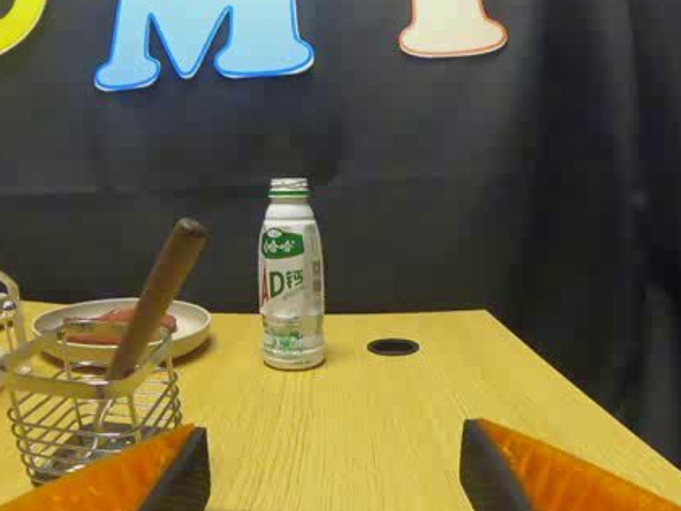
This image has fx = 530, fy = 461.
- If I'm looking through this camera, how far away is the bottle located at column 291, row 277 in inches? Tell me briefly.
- 18.3 inches from the camera.
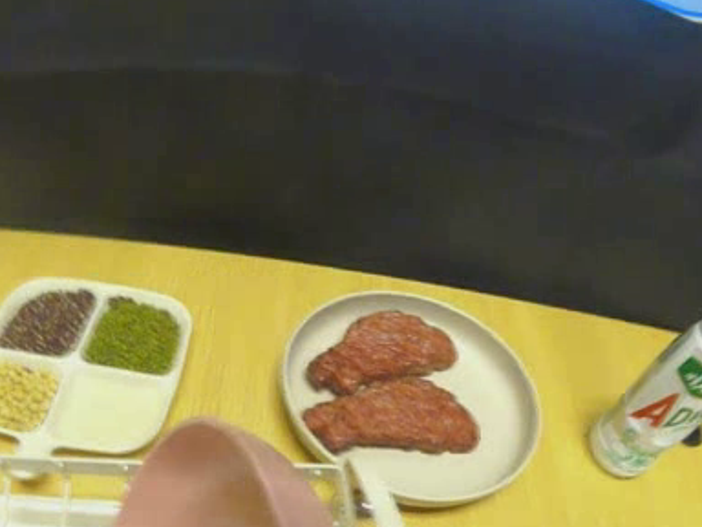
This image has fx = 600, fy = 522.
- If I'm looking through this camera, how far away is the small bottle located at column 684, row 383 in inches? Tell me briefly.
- 14.0 inches from the camera.
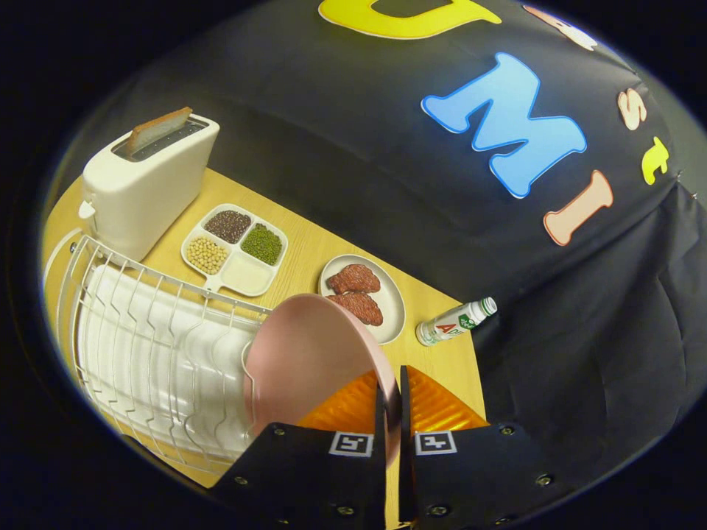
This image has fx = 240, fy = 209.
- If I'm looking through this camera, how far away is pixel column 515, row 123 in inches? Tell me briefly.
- 13.2 inches from the camera.
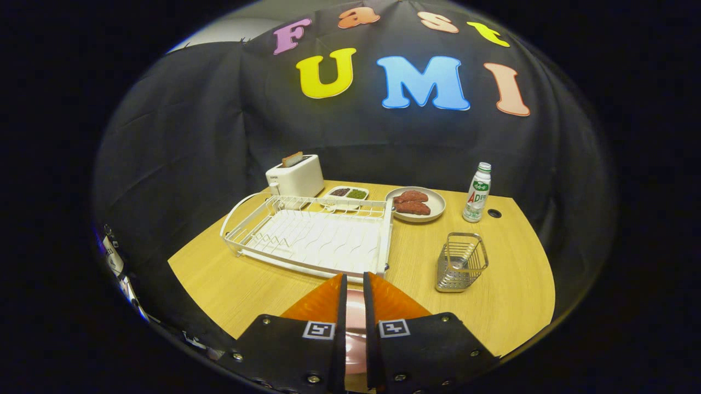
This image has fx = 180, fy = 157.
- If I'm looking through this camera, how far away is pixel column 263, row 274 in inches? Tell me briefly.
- 13.5 inches from the camera.
